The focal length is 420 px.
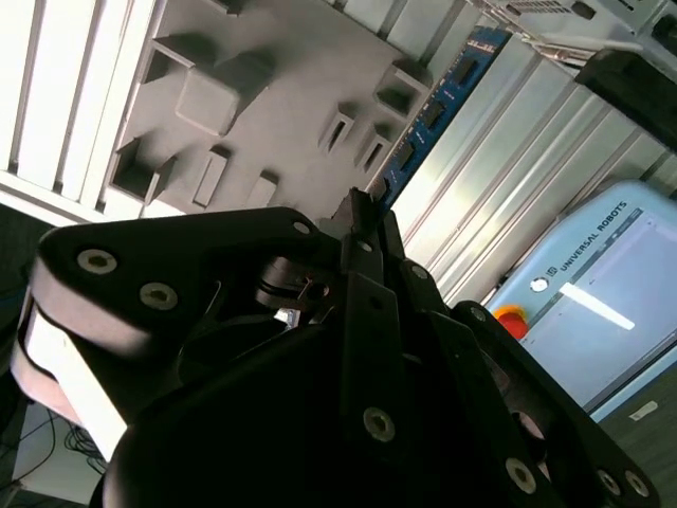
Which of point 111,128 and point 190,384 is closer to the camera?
point 190,384

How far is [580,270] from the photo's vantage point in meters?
0.401

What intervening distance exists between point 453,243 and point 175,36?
1.005ft

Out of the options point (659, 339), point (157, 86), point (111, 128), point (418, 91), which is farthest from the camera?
point (659, 339)

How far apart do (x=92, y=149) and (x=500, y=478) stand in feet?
1.350

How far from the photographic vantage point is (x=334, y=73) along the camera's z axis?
0.336 meters

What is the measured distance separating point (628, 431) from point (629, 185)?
2.104 m

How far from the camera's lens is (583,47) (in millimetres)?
242

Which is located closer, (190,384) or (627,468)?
(190,384)

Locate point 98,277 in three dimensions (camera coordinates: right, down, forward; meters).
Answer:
(-0.041, 0.005, 0.072)

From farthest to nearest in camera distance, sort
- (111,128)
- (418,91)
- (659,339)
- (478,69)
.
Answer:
(659,339) > (111,128) > (418,91) > (478,69)

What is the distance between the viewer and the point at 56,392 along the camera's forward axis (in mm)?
84

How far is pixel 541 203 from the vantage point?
39.8 centimetres

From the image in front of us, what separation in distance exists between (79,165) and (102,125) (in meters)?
0.048

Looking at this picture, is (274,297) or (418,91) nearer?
(274,297)

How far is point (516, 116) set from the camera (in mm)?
357

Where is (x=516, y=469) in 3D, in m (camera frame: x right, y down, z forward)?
(0.030, 0.036, 0.069)

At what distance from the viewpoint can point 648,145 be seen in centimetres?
36.8

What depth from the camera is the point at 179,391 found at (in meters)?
0.066

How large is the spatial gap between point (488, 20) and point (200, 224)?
315 millimetres

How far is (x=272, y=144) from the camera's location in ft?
1.191

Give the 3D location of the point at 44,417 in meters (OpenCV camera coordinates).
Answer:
(-1.119, 0.638, 1.585)

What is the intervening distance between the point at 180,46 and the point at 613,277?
1.446ft
